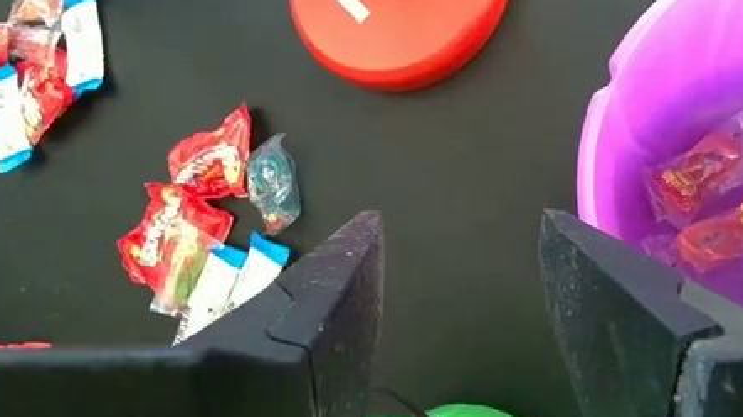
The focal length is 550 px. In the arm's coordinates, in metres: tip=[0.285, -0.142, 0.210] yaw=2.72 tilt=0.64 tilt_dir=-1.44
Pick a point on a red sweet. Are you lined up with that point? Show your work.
Red sweet: pixel (209, 155)
Spot straight below the gripper: (581, 237)
Offset right in the image ≈ -0.242 m
Offset up in the image ≈ 0.056 m
Image right, in the arm's axes = (cos(yaw), sin(yaw)) = (cos(2.72), sin(2.72)) = (-0.912, 0.409)
Image up, in the arm's axes = (-sin(yaw), cos(yaw)) = (-0.409, -0.912)
Move = offset right × image right + offset up × image up = -0.242 × (-0.912, 0.409) + 0.056 × (-0.409, -0.912) = (0.198, -0.150) m
New position = tip + move = (0.285, -0.142) + (0.198, -0.150) = (0.483, -0.292) m
Length of the move = √(0.198² + (-0.150)²) = 0.248 m
Lined up (within 0.02 m)? 0.248 ≥ 0.02, so no
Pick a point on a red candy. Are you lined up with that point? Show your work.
Red candy: pixel (732, 232)
Spot straight below the gripper: (581, 237)
Offset right in the image ≈ 0.074 m
Offset up in the image ≈ 0.001 m
Image right, in the arm's axes = (cos(yaw), sin(yaw)) = (cos(2.72), sin(2.72)) = (-0.912, 0.409)
Image up, in the arm's axes = (-sin(yaw), cos(yaw)) = (-0.409, -0.912)
Move = offset right × image right + offset up × image up = 0.074 × (-0.912, 0.409) + 0.001 × (-0.409, -0.912) = (-0.068, 0.029) m
New position = tip + move = (0.285, -0.142) + (-0.068, 0.029) = (0.217, -0.113) m
Length of the move = √((-0.068)² + 0.029²) = 0.074 m
Lined up (within 0.02 m)? 0.074 ≥ 0.02, so no
